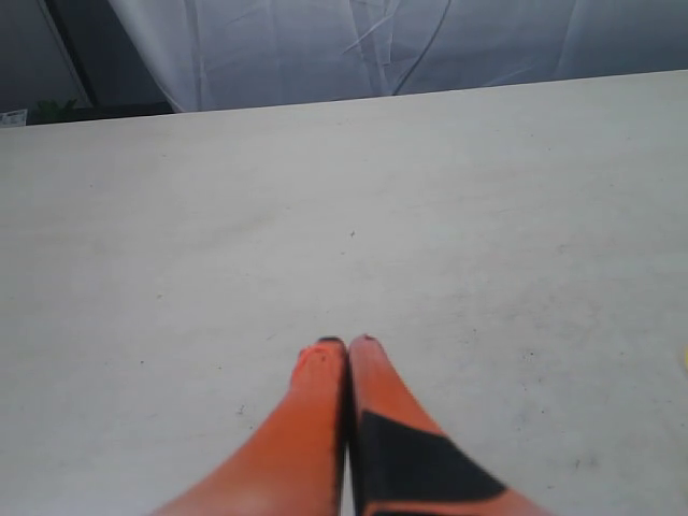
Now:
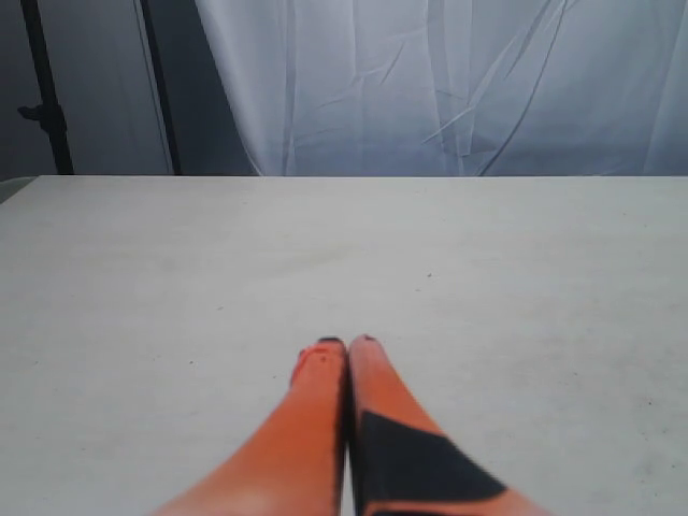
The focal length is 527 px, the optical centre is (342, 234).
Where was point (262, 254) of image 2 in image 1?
[191, 224]
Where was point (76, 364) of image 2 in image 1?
[36, 378]
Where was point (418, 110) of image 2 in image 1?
[333, 21]
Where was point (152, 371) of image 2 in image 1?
[108, 377]
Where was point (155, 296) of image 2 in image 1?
[94, 289]
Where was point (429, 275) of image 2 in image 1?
[352, 234]
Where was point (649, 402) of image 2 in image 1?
[531, 352]
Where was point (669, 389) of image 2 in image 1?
[548, 338]
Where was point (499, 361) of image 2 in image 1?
[413, 326]
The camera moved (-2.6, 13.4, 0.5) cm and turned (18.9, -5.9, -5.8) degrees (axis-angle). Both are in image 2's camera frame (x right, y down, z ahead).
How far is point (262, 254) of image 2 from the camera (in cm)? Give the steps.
Match in image 1: (191, 224)
Lens distortion: small
Without the rotation = (191, 224) rotated by (-18.9, 5.9, 5.8) degrees = (236, 388)
Parallax in y = 388 − 254 = 134 px
Pixels from centre = 388 − 234 = 154 px
Depth = (focal length × move down − pixels from centre × move ahead) / parallax = (527 × 13.4 − 154 × 0.5) / 134 = (7061.8 − 77) / 134 = 6984.8 / 134 = 52.1 cm
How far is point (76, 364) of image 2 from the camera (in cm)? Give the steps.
Match in image 1: (36, 378)
Lens distortion: small
Without the rotation = (36, 378) rotated by (-18.9, 5.9, 5.8) degrees = (44, 541)
Parallax in y = 541 − 364 = 177 px
Pixels from centre = 541 − 234 = 307 px
Depth = (focal length × move down − pixels from centre × move ahead) / parallax = (527 × 13.4 − 307 × 0.5) / 177 = (7061.8 − 153.5) / 177 = 6908.3 / 177 = 39.0 cm
